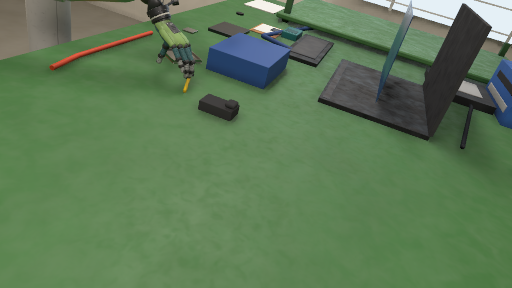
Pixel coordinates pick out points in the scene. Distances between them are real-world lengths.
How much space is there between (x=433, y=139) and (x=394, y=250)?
63.8cm

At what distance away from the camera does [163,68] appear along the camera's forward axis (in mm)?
1248

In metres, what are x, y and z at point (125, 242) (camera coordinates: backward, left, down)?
(-0.618, 0.212, 0.160)

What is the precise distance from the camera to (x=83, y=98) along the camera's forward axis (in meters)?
0.972

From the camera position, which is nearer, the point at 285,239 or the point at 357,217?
the point at 285,239

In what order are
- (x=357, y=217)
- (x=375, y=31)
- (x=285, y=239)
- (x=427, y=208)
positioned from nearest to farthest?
(x=285, y=239) < (x=357, y=217) < (x=427, y=208) < (x=375, y=31)

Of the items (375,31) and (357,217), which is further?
(375,31)

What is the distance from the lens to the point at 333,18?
2377 mm

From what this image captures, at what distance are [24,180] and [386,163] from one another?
33.66 inches

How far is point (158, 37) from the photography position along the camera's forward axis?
58.75 inches

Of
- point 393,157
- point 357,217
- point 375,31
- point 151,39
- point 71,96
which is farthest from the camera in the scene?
point 375,31

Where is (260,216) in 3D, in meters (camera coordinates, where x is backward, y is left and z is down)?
(-0.745, -0.009, 0.142)

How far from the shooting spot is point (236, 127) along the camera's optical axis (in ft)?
3.362

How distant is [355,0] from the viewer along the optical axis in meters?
3.360

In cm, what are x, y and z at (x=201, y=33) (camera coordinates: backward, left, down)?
(-166.3, 23.8, -48.3)

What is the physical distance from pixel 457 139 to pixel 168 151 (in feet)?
3.264

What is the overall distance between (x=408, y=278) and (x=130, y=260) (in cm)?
48.9

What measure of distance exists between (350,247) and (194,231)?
0.299 metres

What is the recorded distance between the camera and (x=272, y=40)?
1.772m

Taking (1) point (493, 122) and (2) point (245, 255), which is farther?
(1) point (493, 122)

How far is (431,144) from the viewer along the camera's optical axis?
122.0cm

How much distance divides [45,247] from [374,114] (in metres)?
1.035

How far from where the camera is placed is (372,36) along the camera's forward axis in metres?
2.184
